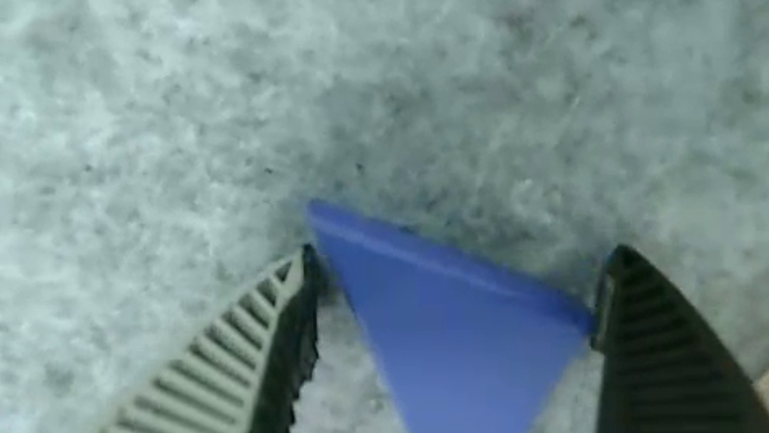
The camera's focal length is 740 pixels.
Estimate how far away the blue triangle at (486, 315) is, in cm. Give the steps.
Actual span ~ 2.9 cm
Opposite edges: (381, 367), (548, 286)
Apparent span = sqrt((548 - 381)**2 + (367 - 286)**2) = 186 px
Depth = focal length * actual span / apparent span = 740 * 2.9 / 186 = 11.5 cm
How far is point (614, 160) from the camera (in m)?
0.106
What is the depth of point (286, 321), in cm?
9.9
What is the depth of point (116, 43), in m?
0.097
